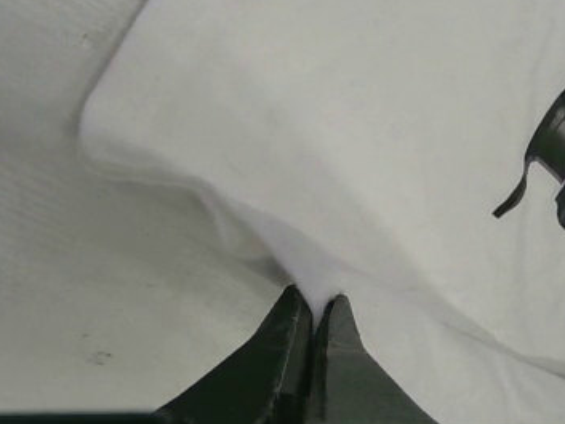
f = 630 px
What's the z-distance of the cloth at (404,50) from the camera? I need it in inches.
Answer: The cloth at (404,50) sits about 10.1 in away.
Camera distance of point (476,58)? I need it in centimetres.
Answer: Depth: 27.8 cm.
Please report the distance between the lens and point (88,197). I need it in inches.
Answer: I'd say 8.8 in.
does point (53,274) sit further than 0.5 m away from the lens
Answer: no
